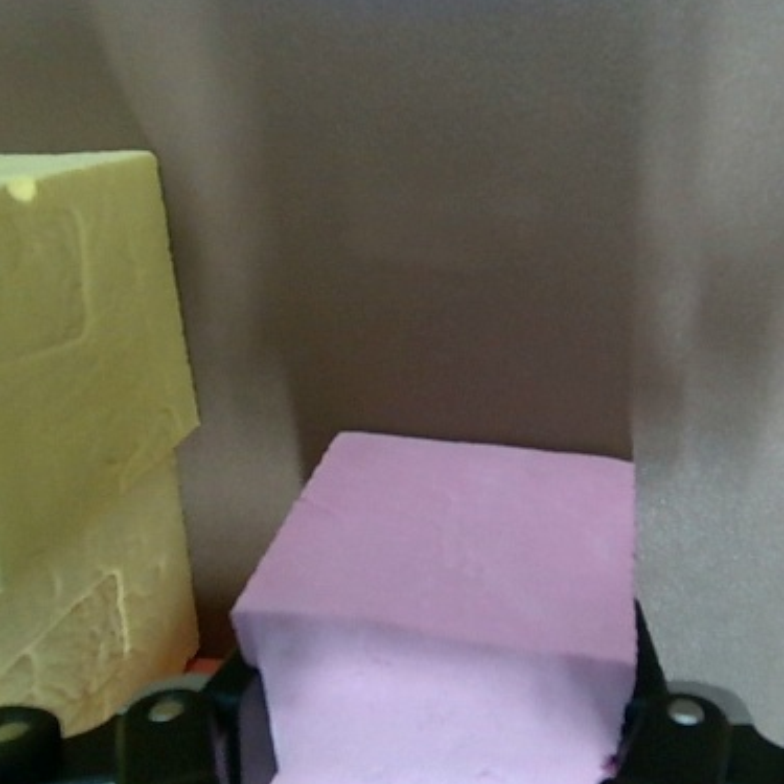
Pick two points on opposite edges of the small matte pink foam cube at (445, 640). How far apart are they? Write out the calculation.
Actual size ≈ 5.8 cm
Edges: (241, 640), (634, 640)
Size in the image = 634 − 241 = 393 px
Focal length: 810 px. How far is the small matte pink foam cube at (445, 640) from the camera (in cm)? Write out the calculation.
Depth = focal length × actual size ÷ size in the image = 810 × 5.8 ÷ 393 = 12.0 cm
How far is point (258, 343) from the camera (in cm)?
17.0
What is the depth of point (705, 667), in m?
0.184
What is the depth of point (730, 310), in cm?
15.6
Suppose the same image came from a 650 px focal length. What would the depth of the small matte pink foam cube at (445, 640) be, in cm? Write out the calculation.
Depth = focal length × actual size ÷ size in the image = 650 × 5.8 ÷ 393 = 9.6 cm
